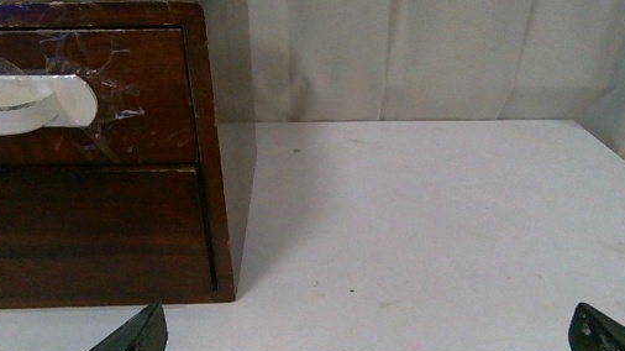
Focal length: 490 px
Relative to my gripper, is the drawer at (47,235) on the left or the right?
Left.
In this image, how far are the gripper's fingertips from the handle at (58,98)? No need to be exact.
Roughly 244 millimeters.
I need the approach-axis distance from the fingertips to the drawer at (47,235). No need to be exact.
Roughly 191 millimeters.
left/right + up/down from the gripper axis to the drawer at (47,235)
Left by 186 millimeters, down by 109 millimeters.
